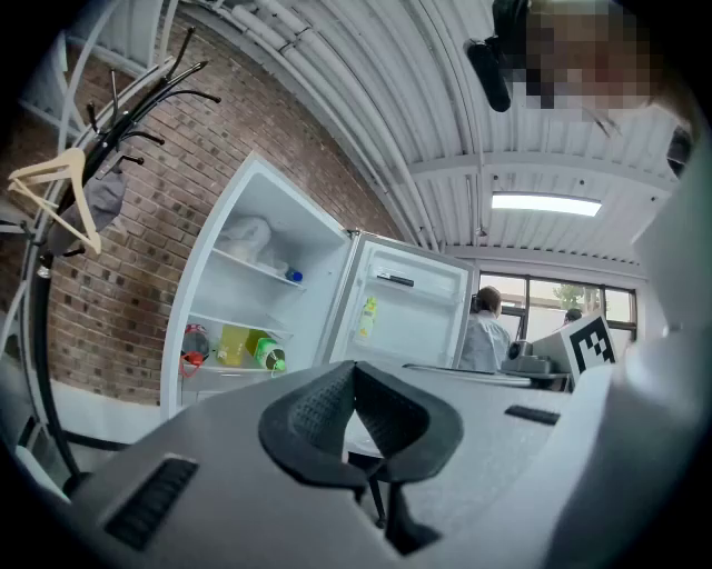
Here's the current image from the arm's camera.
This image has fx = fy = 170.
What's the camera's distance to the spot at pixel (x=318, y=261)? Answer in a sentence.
Looking through the camera, the spot at pixel (x=318, y=261) is about 28.8 in away.
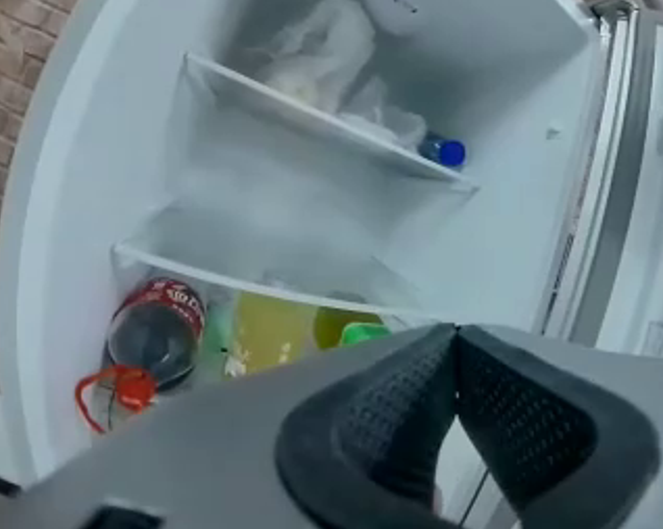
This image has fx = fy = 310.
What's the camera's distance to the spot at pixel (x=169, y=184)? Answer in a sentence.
Looking through the camera, the spot at pixel (x=169, y=184) is about 18.7 in away.
